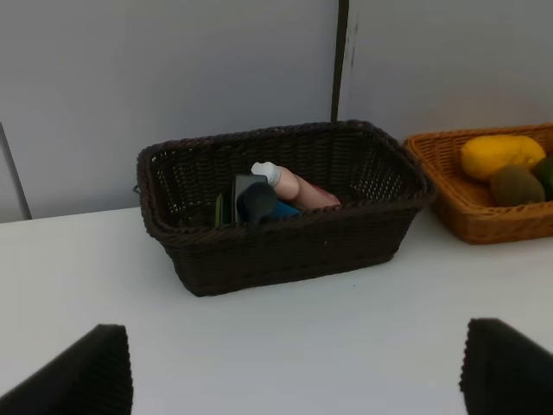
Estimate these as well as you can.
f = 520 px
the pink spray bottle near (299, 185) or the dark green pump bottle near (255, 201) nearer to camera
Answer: It looks like the dark green pump bottle is nearer.
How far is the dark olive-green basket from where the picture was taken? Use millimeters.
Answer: Around 541 mm.
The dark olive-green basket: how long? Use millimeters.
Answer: It's about 301 mm long.
